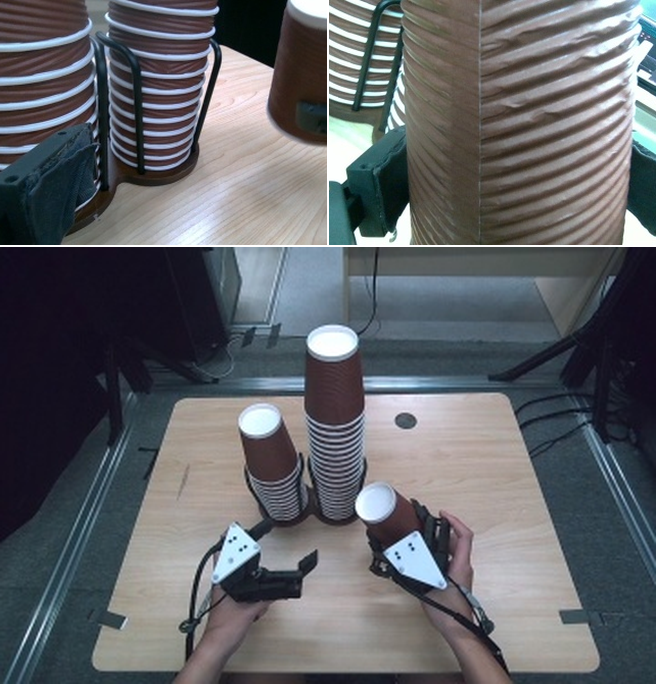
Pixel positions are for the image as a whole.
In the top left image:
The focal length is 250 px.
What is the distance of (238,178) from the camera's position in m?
0.255

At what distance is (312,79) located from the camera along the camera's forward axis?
0.159 m

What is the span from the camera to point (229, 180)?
253 mm

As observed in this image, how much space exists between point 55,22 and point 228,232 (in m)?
0.194

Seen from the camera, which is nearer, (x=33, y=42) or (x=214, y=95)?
(x=33, y=42)

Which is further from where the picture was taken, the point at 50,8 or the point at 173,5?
the point at 173,5

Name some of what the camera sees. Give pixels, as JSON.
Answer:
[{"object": "black wire holder", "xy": [145, 172]}]

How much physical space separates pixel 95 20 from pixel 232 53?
1211 mm

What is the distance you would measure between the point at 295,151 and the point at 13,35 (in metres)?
0.310

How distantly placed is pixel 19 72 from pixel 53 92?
0.019 meters

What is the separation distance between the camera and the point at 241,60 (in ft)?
1.923

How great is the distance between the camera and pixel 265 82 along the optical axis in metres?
0.488

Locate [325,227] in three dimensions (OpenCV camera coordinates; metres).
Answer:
(0.150, 0.098, 0.209)

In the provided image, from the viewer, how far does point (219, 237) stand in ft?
0.649

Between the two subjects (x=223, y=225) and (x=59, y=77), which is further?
(x=223, y=225)

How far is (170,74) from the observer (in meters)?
0.188

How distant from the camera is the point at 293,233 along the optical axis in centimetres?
20.3

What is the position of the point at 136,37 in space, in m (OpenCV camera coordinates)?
(-0.018, -0.060, 0.178)
